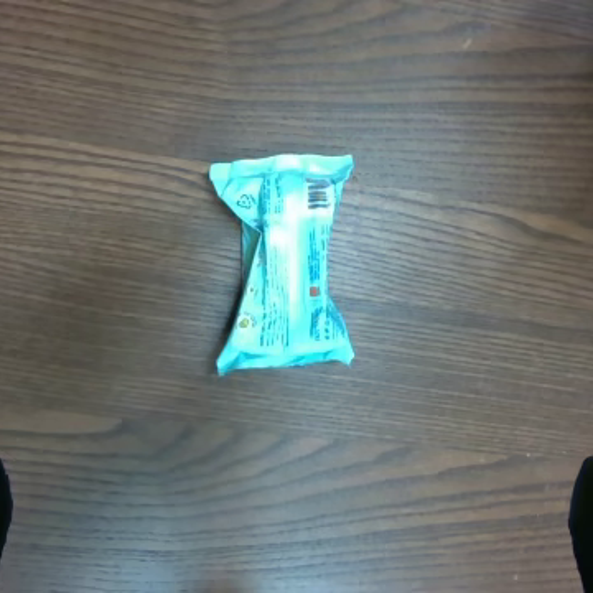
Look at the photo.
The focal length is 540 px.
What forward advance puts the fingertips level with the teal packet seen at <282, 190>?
About 0.228 m
